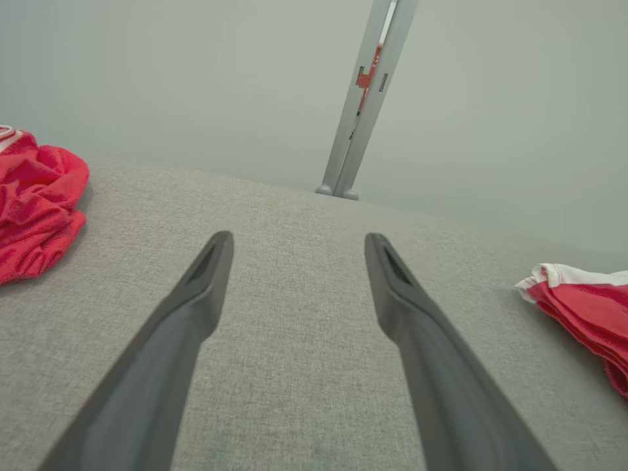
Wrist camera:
Question: Judging from the image, how far is pixel [290, 37] from pixel [528, 216] (cm)? Digits only.
Answer: 73.8

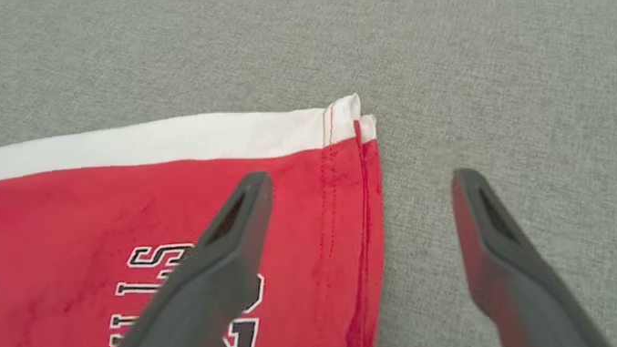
Question: Judging from the image, how far is pixel [581, 237] from pixel [289, 69] (cm)? Digits only.
Answer: 16.9

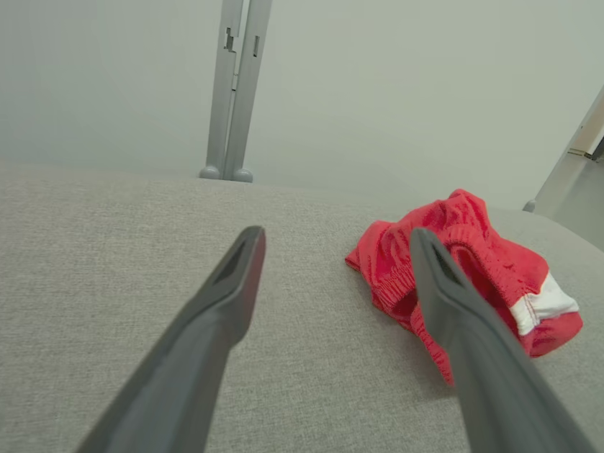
Question: Judging from the image, how far is pixel [268, 135] from pixel [271, 394] (cm)? Digits only.
Answer: 60.5

